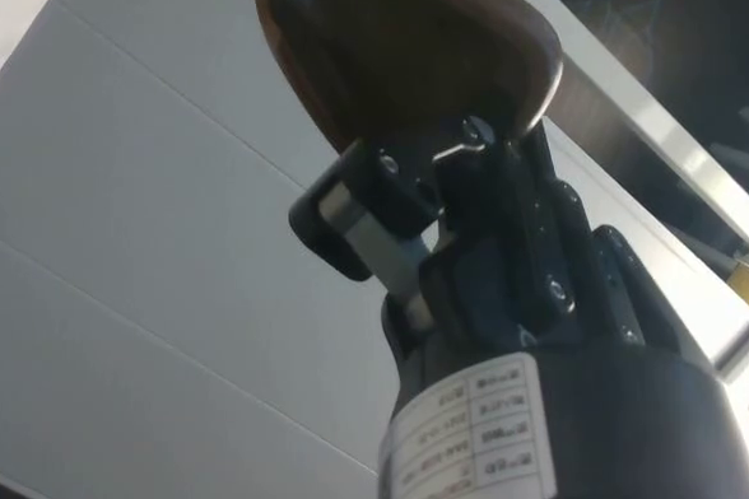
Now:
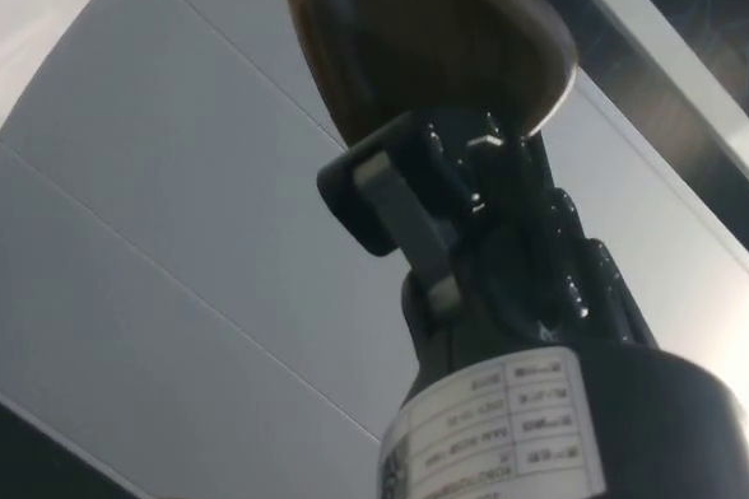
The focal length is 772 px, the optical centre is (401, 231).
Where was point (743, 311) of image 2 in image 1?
[663, 283]
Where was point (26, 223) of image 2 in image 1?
out of view
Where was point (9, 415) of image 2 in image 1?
out of view
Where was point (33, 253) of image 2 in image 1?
out of view
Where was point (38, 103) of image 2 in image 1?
out of view
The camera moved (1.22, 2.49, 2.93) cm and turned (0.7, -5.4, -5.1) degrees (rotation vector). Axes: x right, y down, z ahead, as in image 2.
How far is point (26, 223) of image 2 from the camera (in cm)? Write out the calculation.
In image 1: out of view, so can't triangulate
Depth ≈ 127.4 cm
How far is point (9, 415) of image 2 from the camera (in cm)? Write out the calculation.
In image 1: out of view, so can't triangulate
Depth ≈ 136.4 cm
